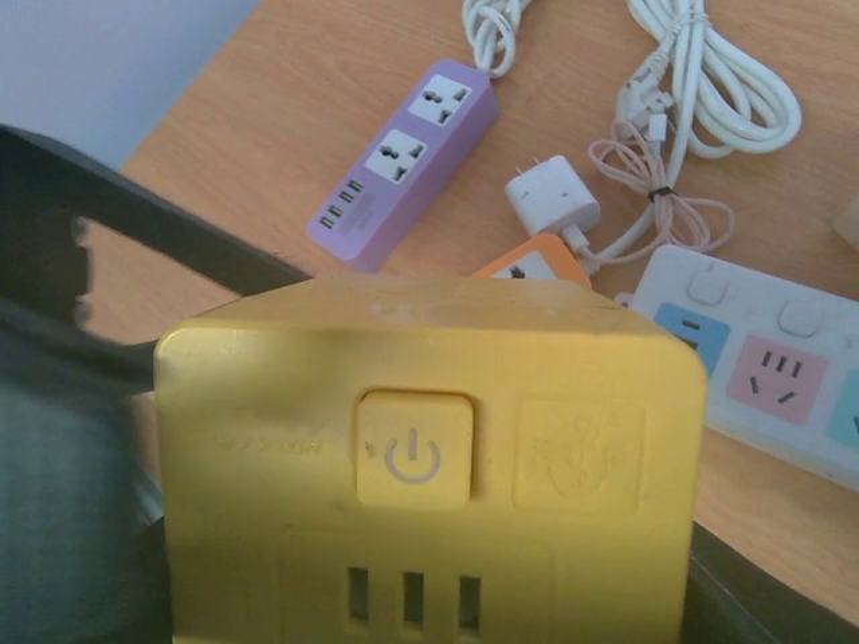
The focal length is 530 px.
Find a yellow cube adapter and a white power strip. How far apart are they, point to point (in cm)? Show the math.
Yellow cube adapter: at (434, 462), depth: about 5.6 cm
White power strip: at (776, 341), depth: about 24.6 cm
Gap across the image: about 16.5 cm
Depth gap = 24.6 - 5.6 = 19.0 cm
Straight-line distance = sqrt(gap across the image^2 + depth gap^2) = sqrt(16.5^2 + 19.0^2) = 25.2 cm
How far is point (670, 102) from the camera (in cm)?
30.6
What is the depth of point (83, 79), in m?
0.48
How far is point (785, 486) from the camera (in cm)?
25.2
